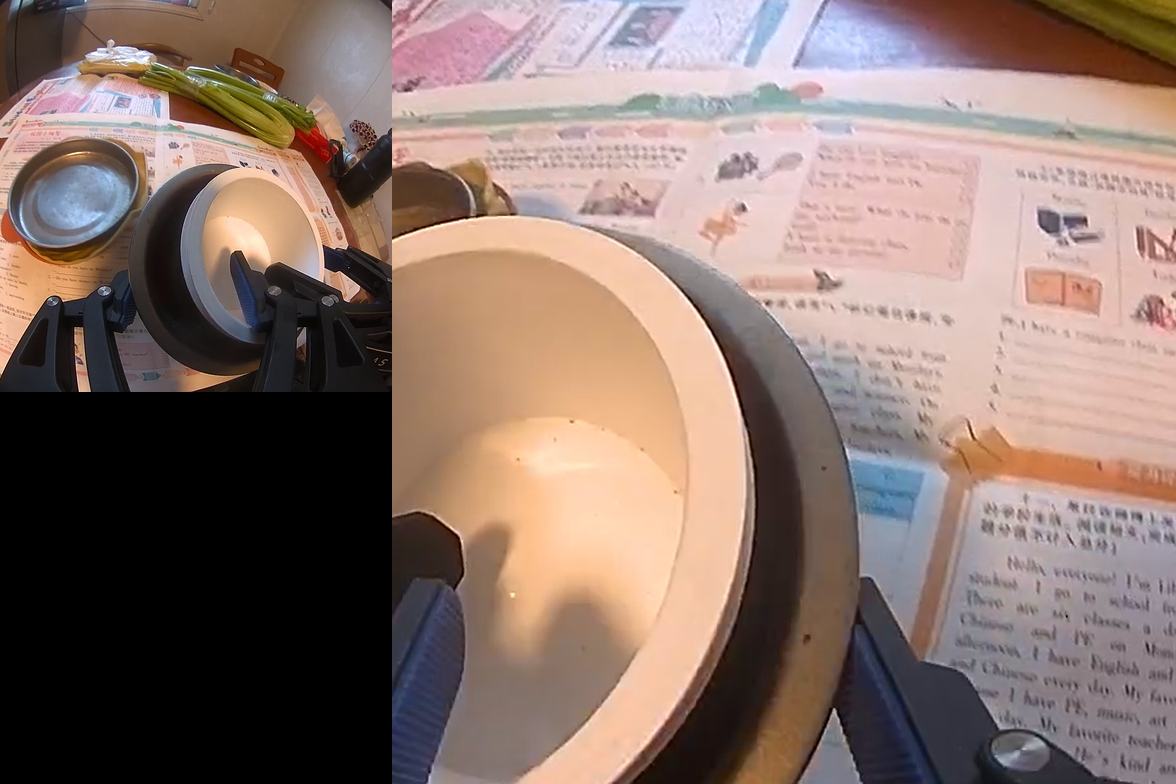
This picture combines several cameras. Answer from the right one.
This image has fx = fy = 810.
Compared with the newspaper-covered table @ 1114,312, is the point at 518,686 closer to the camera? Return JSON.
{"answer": true}
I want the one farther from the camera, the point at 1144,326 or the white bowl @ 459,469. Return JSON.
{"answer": "point at 1144,326"}
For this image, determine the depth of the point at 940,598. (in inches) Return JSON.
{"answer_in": 7.3}
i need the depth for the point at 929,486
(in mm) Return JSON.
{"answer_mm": 206}
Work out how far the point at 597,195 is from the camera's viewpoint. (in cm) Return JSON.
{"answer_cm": 31.0}
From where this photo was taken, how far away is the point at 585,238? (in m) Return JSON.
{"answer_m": 0.125}
